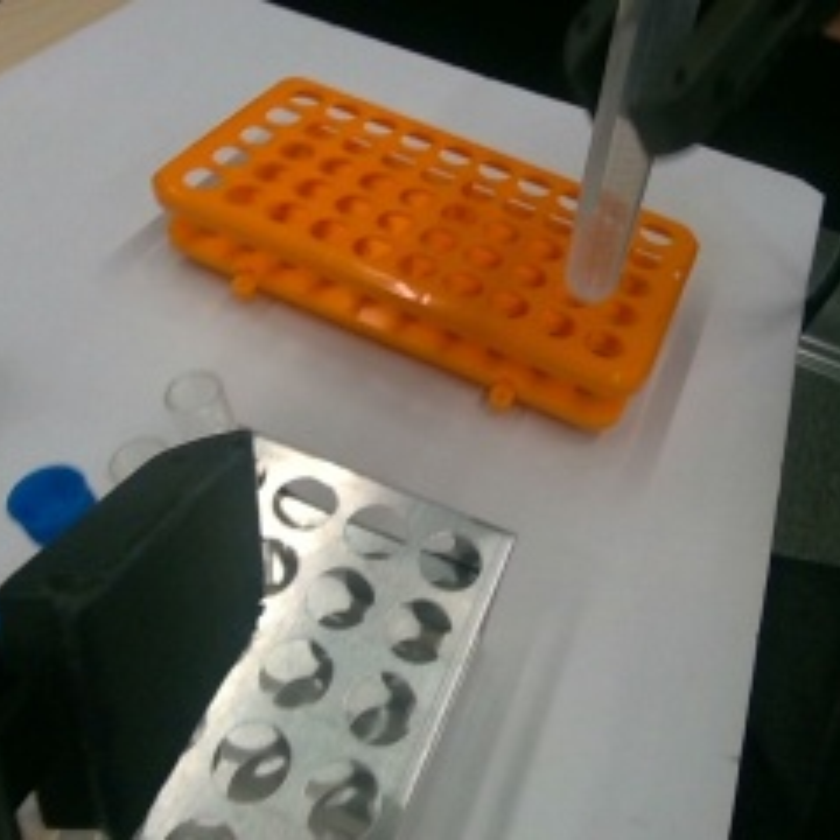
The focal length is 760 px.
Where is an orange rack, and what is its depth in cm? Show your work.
Position in the image: (355, 215)
Opposite edges: (183, 153), (658, 343)
Apparent span = √((658 − 183)² + (343 − 153)²) = 512 px
Actual span ≈ 23.9 cm
Depth = focal length × actual span / apparent span = 760 × 23.9 / 512 = 35.5 cm
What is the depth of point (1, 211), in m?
0.386
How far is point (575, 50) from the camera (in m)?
0.174
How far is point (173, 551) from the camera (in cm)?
7.1
